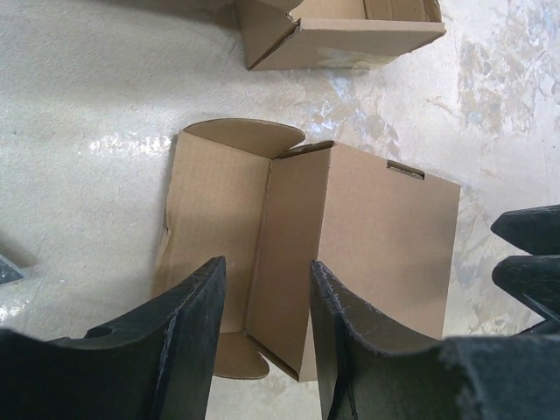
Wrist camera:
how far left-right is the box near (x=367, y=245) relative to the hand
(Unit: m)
0.049 metres to the right, more or less.
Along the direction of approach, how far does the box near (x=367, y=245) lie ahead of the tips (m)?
0.019 metres.
